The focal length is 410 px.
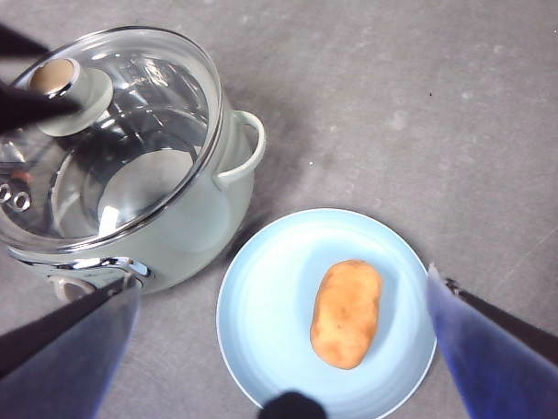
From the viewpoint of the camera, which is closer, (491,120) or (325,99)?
(491,120)

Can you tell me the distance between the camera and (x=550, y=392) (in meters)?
0.054

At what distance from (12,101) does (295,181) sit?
27.9 centimetres

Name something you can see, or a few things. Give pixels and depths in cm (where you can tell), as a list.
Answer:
- potato (347, 313)
- plate (270, 299)
- steamer (215, 216): 37.8 cm

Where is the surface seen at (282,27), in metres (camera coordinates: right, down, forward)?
(0.005, -0.262, 0.595)

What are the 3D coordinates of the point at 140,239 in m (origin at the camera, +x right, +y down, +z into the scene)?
(-0.108, 0.024, 0.326)

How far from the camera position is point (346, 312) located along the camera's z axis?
34.2cm

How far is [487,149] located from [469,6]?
23.1 centimetres

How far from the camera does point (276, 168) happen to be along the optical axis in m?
0.486

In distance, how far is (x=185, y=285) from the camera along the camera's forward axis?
0.434 m

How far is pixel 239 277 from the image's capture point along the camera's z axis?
1.351 feet

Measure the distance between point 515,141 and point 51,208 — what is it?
1.623 ft

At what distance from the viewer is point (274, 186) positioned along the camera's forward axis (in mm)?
475

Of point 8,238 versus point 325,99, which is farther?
point 325,99

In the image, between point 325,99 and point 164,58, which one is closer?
point 164,58

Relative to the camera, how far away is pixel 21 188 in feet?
1.309

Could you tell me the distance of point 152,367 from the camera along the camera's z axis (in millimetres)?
397

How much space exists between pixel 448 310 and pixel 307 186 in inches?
14.73
